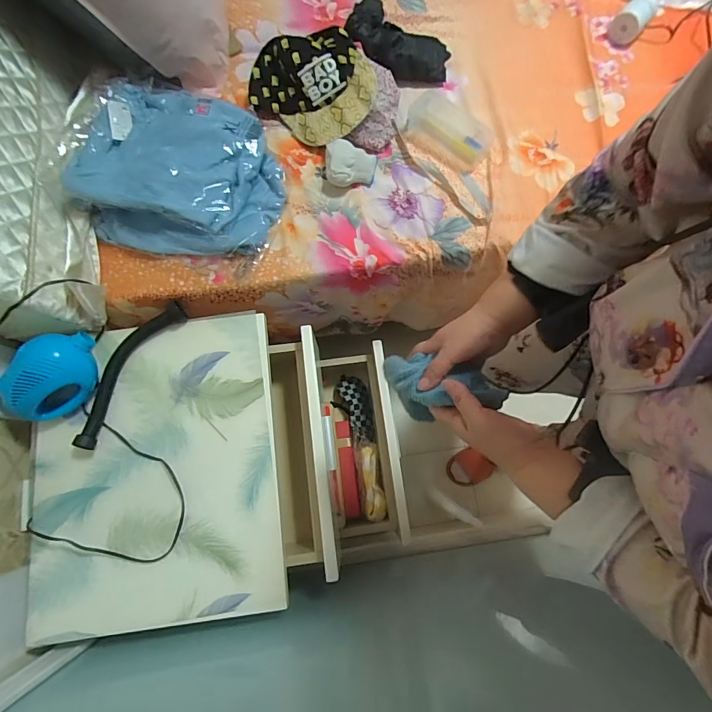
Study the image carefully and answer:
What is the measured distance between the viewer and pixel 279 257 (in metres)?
0.738

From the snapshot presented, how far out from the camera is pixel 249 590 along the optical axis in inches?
24.86

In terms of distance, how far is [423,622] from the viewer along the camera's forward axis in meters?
0.940

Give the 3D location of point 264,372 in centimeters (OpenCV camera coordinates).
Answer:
(-16.7, 3.0, 72.1)

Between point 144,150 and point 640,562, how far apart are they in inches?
35.22

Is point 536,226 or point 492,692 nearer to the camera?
point 536,226

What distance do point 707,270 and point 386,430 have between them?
0.785m

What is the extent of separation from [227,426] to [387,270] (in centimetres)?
41.2

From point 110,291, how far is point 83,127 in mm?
299

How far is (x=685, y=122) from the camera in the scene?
0.237 meters

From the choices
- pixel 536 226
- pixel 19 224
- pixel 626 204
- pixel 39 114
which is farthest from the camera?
pixel 39 114

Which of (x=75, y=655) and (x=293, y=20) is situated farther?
(x=293, y=20)

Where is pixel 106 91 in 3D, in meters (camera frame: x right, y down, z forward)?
(-0.458, -0.486, 0.721)

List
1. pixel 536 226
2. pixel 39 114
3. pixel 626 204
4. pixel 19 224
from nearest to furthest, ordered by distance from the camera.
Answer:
pixel 626 204, pixel 536 226, pixel 19 224, pixel 39 114

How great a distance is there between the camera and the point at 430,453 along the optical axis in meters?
1.162

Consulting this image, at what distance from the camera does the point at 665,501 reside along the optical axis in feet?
0.804

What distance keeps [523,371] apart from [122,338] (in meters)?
0.721

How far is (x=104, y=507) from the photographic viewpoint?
0.662 m

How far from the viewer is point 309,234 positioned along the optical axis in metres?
0.742

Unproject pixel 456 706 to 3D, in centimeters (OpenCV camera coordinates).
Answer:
(21.5, 74.7, 83.7)

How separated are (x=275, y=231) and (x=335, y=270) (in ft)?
0.442

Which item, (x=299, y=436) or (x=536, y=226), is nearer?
(x=536, y=226)

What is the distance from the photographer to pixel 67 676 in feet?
1.961
